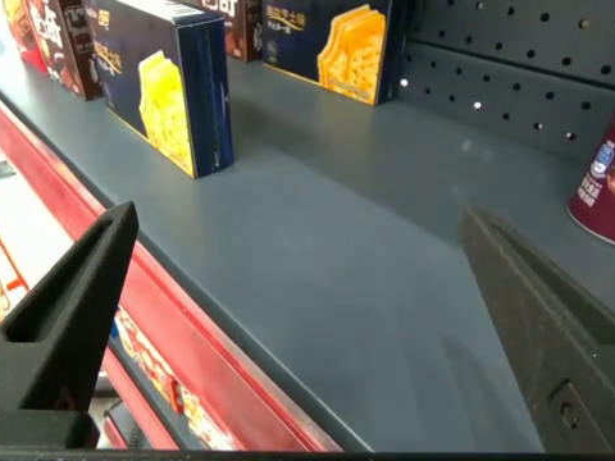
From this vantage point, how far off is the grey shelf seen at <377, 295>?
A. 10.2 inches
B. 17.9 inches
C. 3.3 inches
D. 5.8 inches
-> A
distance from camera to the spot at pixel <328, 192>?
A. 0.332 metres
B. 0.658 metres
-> A
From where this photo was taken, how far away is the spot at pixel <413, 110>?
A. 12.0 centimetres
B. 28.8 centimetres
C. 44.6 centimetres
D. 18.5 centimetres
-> C
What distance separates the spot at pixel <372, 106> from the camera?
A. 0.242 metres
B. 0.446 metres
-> B
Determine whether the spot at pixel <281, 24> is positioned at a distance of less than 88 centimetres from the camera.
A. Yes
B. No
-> A
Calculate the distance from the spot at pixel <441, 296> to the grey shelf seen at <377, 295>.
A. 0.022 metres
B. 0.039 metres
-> B
